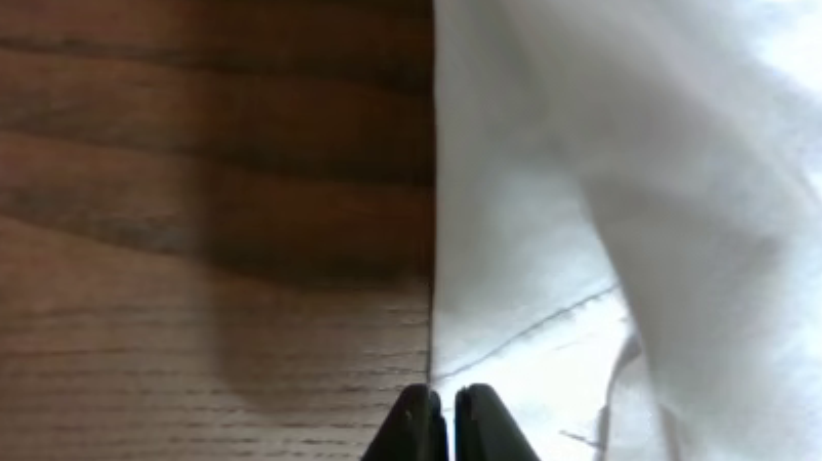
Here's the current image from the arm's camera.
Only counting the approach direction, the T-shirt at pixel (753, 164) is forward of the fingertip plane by 3.5 cm.
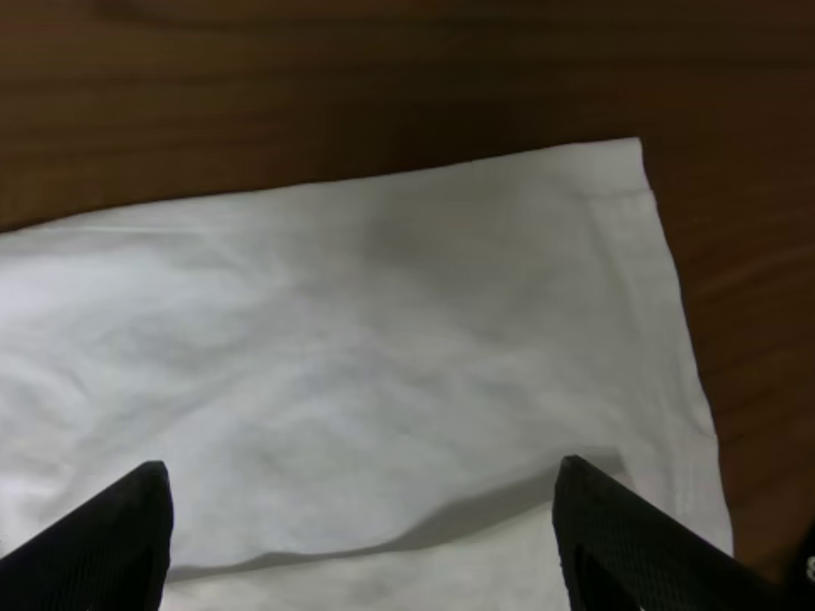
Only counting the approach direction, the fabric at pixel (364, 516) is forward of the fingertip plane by 7.7 cm.
